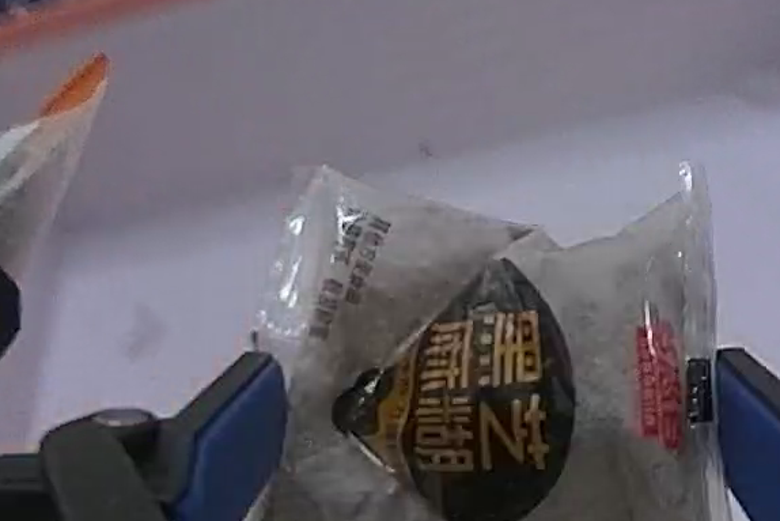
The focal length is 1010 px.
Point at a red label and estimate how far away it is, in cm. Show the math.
Position in the image: (658, 342)
Edges: (657, 321), (662, 442)
Size in pixels = √((662 − 657)² + (442 − 321)²) = 121 px
Real size ≈ 1.6 cm
Distance from the camera = focal length × real size / size in pixels = 1010 × 1.6 / 121 = 13.4 cm
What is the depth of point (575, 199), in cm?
37.8
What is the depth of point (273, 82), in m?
0.37
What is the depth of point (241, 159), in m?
0.40
